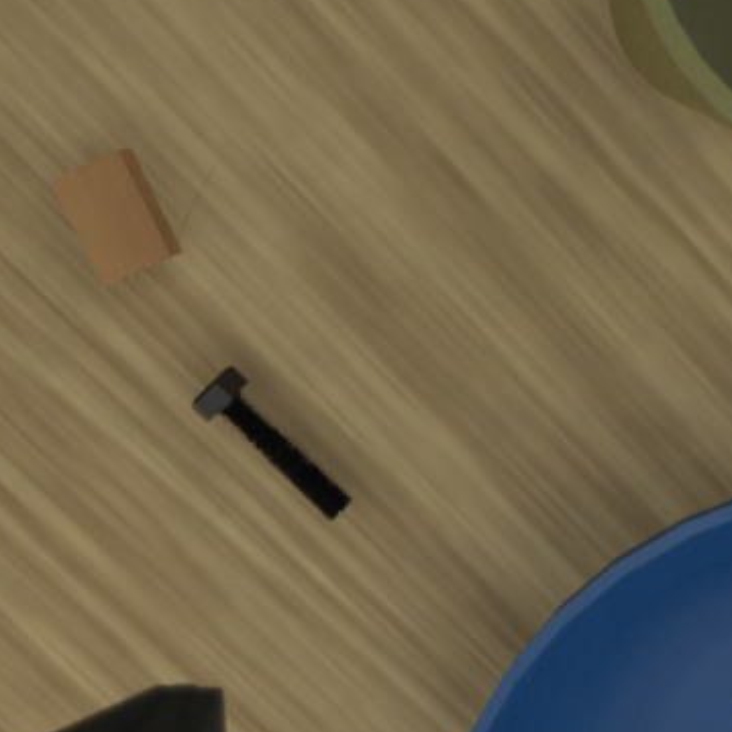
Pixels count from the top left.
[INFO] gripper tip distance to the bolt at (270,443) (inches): 6
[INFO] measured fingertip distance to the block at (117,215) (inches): 7
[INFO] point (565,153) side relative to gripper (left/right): right
